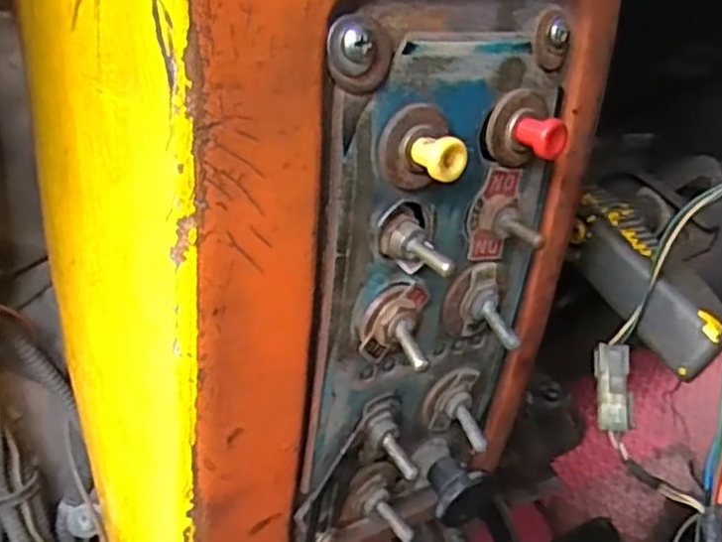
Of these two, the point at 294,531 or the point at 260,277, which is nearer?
the point at 260,277

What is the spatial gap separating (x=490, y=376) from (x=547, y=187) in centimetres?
8.5

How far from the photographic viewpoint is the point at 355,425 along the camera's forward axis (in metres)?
0.264

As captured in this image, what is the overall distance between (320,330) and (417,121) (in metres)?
0.071

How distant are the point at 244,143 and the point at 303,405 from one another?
9.6cm

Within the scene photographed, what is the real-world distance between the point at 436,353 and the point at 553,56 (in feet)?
0.369

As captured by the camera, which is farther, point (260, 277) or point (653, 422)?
point (653, 422)

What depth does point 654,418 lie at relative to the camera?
39.93 inches

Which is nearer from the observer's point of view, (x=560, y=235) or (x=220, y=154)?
(x=220, y=154)

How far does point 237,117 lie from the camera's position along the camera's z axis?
0.185 metres

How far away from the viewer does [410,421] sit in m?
0.292

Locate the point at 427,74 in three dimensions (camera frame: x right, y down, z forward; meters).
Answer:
(0.020, -0.057, 0.217)

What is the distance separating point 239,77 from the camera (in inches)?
7.11

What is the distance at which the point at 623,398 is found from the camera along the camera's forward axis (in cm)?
29.4

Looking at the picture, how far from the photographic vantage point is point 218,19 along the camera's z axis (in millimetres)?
172

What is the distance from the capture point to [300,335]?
0.229 meters

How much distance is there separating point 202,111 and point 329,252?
0.062 meters

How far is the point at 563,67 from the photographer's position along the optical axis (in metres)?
0.248

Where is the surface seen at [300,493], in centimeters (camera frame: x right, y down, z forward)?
(-2.2, 8.1, 27.0)

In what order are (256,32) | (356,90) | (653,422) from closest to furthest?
(256,32) → (356,90) → (653,422)

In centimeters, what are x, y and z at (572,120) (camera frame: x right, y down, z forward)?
(7.4, -5.3, 25.8)

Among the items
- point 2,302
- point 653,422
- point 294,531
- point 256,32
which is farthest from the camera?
point 653,422

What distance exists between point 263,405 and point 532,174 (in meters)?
0.121
